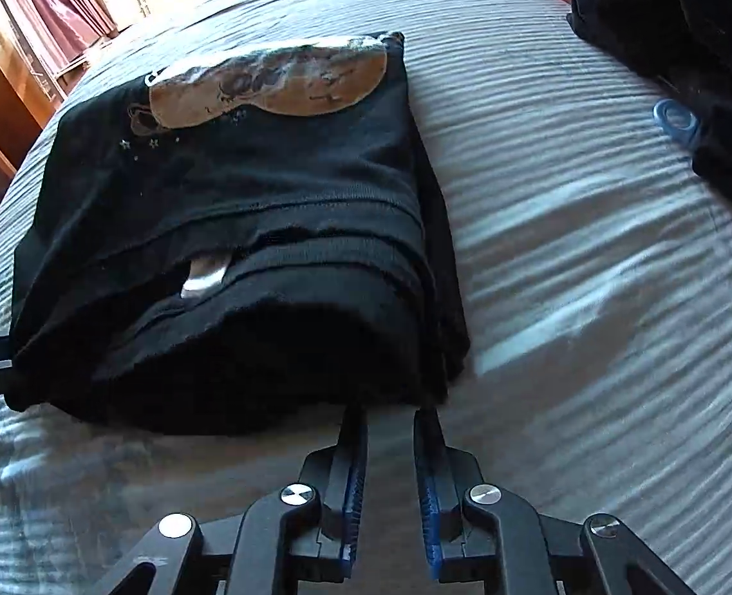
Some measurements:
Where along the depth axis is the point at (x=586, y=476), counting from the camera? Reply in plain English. The range from the camera to the point at (x=586, y=476) is 11.3 cm.
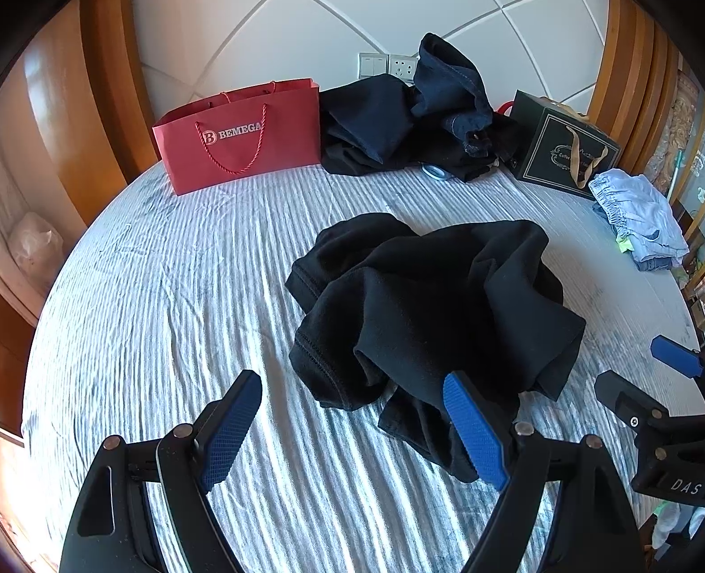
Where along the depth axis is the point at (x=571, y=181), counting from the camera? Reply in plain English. The range from the camera to the point at (x=571, y=181) is 45.3 cm.
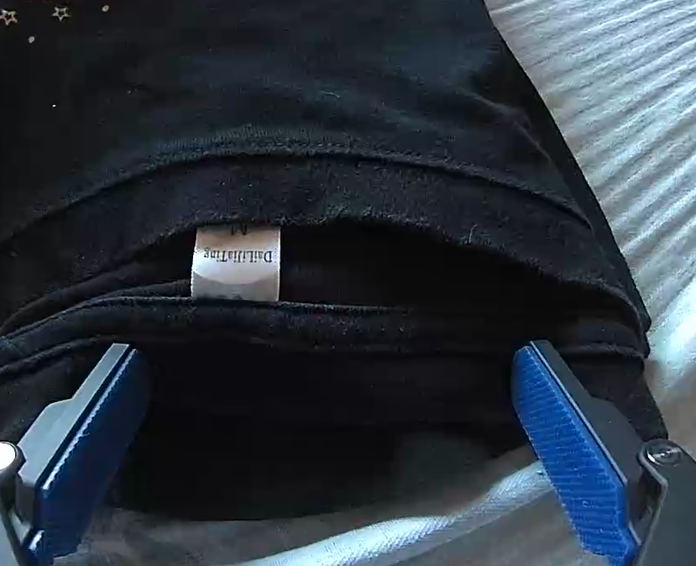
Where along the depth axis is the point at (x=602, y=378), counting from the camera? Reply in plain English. The range from the camera to the point at (x=602, y=378) is 10.9 cm.
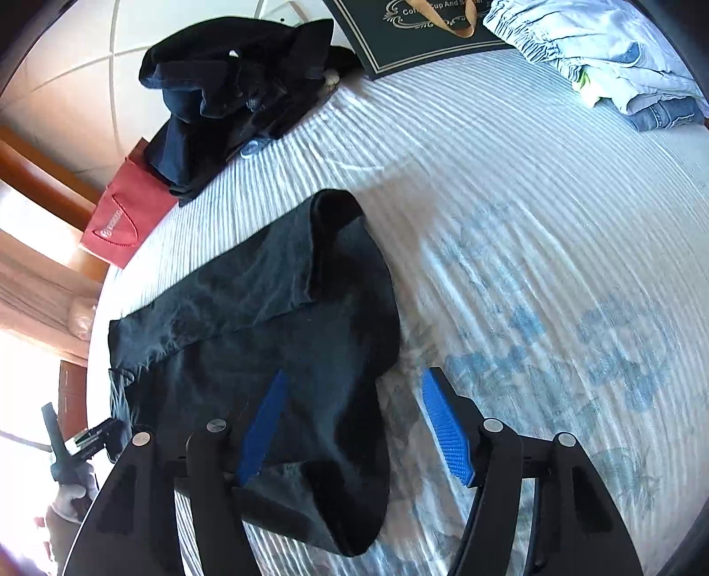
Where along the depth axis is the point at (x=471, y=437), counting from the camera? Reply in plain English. The range from the camera to the point at (x=471, y=437) is 7.0 cm.
